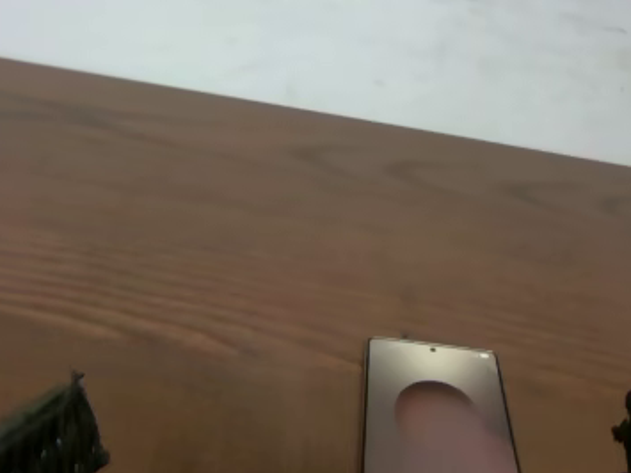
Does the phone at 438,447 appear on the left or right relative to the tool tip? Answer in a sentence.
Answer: Relative to my fingers, the phone at 438,447 is on my right.
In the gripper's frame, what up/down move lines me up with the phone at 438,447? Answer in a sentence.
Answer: For the arm to point straight at the phone at 438,447, its up/down shift in the gripper's frame is 15.6 centimetres down.
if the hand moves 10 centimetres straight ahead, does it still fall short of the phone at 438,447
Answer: yes
